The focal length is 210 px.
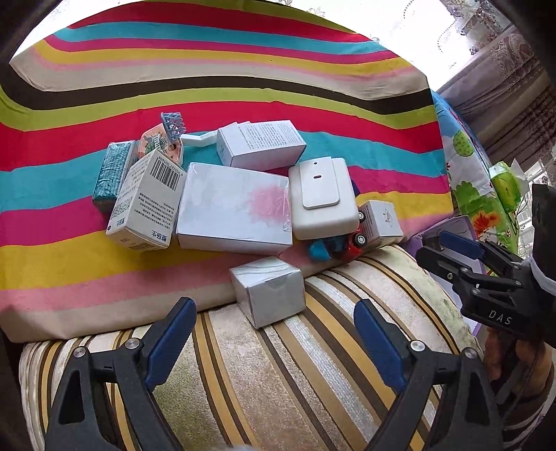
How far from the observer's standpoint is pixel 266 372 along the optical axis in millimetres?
109

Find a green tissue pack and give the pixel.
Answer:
[506, 184]

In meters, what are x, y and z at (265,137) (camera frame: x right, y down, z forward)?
(-0.009, -0.102, 0.194)

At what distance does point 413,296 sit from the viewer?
15.8 cm

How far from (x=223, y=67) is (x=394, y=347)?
1.448 ft

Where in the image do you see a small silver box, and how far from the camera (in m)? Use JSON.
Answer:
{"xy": [268, 291], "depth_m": 0.134}

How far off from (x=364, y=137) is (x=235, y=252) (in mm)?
300

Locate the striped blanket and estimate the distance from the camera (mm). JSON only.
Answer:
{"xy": [243, 87], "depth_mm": 276}

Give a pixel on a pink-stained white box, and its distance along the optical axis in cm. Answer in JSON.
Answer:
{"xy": [236, 208], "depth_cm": 16.0}

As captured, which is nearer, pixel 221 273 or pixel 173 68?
pixel 221 273

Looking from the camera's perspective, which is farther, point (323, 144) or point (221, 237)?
point (323, 144)

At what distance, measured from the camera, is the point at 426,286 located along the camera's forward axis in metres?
0.17

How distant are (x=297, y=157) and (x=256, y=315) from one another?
17.3 centimetres

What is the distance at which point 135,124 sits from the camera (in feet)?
0.65

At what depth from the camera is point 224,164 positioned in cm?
19.9

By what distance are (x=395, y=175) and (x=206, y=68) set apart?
37.9 cm

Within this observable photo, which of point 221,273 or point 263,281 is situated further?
point 221,273

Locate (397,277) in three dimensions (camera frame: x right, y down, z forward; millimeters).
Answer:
(117, 36, 178)

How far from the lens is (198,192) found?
0.506 feet

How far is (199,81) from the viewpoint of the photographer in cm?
25.7

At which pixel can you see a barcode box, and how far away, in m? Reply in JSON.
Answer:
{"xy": [146, 201], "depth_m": 0.127}

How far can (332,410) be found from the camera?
0.09 metres
